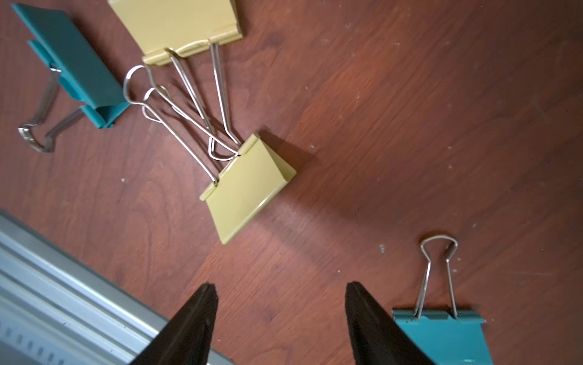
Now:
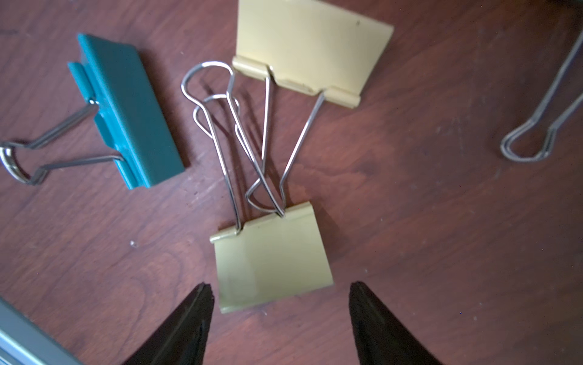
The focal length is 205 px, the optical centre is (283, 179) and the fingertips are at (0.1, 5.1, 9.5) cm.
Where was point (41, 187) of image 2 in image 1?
[54, 154]
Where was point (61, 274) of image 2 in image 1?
[89, 220]
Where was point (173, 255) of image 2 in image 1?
[153, 181]
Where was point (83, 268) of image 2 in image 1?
[101, 211]
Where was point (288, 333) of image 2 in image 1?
[267, 230]
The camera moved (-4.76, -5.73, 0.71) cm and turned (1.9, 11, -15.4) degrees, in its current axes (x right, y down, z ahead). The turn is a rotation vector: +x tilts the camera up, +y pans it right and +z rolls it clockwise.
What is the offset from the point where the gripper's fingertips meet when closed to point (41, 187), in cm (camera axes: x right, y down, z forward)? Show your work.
Same point in image 1: (54, 154)
Lens distortion: small
Without the rotation = (54, 154) rotated by (-1.9, -11, 15.4) degrees = (-36, 72)
Shift in y = 72 - 187 = -115 px
Pixels from centre = 72 - 179 = -107 px
Depth = (focal length × move down - pixels from centre × move ahead) / shift = (205 × (-5.73) - (-107) × 0.71) / (-115) = (-1174.65 - (-75.97)) / (-115) = -1098.68 / (-115) = 9.6 cm
Right of the camera = (x - centre x) × depth / focal length = (41 - 283) × 9.6 / 205 = -11.3 cm
Down from the camera = (y - centre y) × depth / focal length = (187 - 179) × 9.6 / 205 = 0.4 cm
Offset = (right, down, depth) - fingertips = (-11.3, 0.4, 9.6) - (0.1, 5.1, 9.5) = (-11.4, -4.7, 0.1) cm
Between the fingers? no
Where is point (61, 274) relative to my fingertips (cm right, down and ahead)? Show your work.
Same point in image 1: (89, 220)
Lens distortion: small
Without the rotation = (89, 220) rotated by (-1.9, -11, 15.4) degrees = (-11, 165)
Shift in y = 165 - 274 = -109 px
Pixels from centre = 165 - 179 = -14 px
Depth = (focal length × move down - pixels from centre × move ahead) / shift = (205 × (-5.73) - (-14) × 0.71) / (-109) = (-1174.65 - (-9.94)) / (-109) = -1164.71 / (-109) = 10.7 cm
Right of the camera ≈ -11.6 cm
Down from the camera ≈ 4.6 cm
Offset = (right, down, depth) - fingertips = (-11.6, 4.6, 10.7) - (0.1, 5.1, 9.5) = (-11.7, -0.5, 1.2) cm
Between the fingers? no
